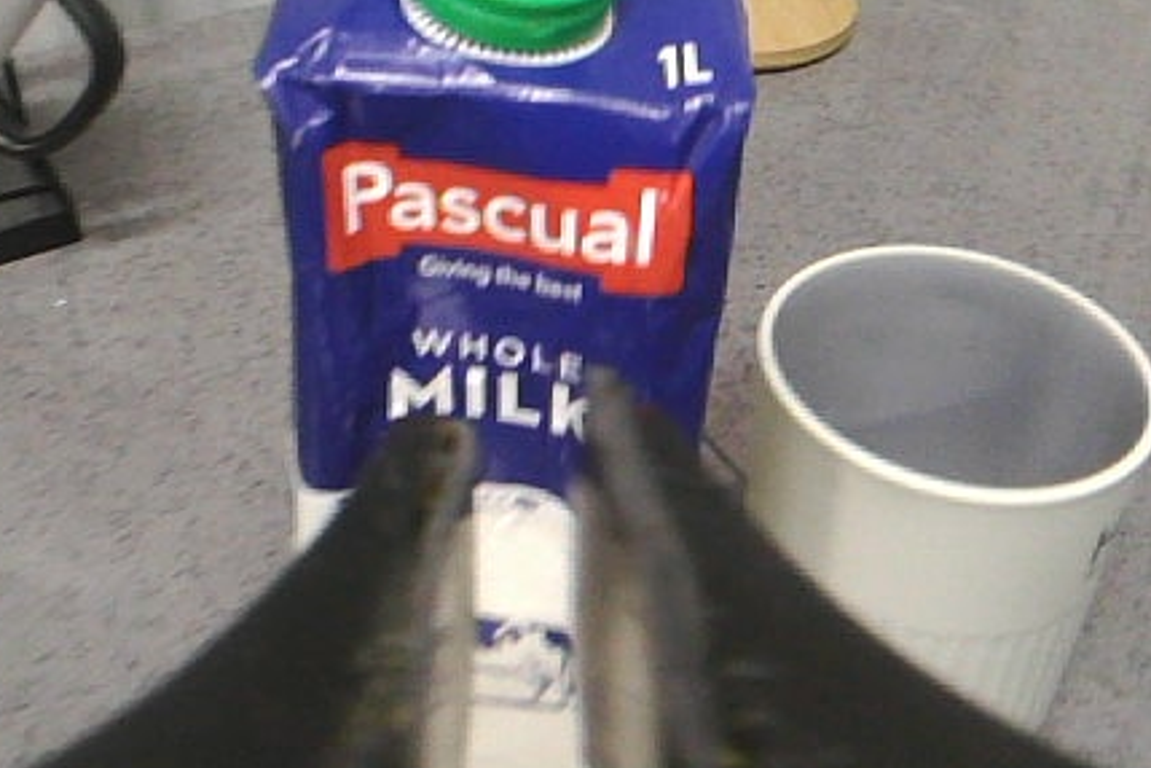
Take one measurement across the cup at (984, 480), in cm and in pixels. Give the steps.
Actual size ≈ 7.1 cm
Edges: (761, 390), (1112, 532)
Size in the image = sqrt((1112 - 761)^2 + (532 - 390)^2) = 379 px
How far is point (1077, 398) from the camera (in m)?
0.29
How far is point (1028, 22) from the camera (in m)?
0.63
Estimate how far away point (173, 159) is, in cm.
53.2
